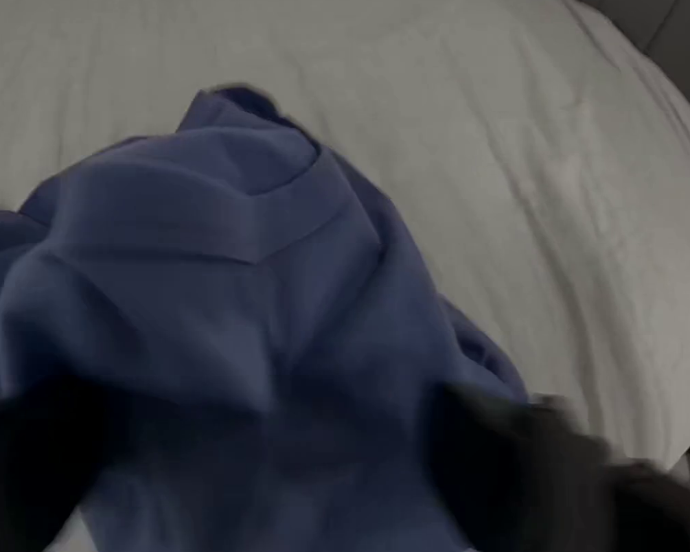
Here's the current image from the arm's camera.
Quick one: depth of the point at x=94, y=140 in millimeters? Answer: Roughly 200 millimeters from the viewpoint.
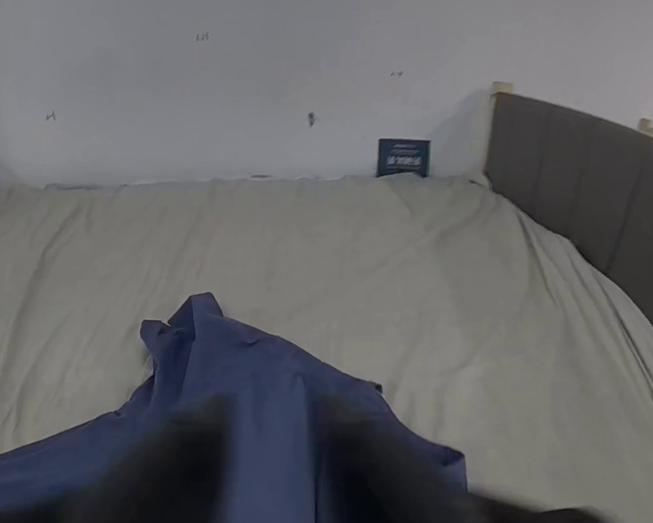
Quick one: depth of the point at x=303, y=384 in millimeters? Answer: Roughly 365 millimeters from the viewpoint.
